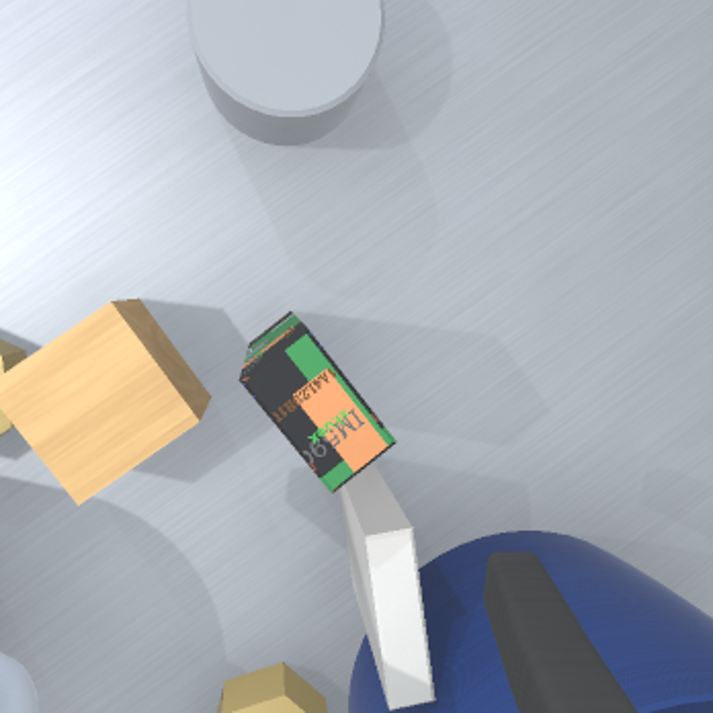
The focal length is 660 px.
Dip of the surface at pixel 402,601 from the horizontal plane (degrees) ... 0 deg
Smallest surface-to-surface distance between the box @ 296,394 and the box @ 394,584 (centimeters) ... 1.7 centimetres
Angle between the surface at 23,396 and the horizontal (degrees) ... 0 deg
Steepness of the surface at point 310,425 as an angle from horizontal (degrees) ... 0 deg
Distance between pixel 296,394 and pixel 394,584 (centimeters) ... 5.1 centimetres
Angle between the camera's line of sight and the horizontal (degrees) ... 80 deg
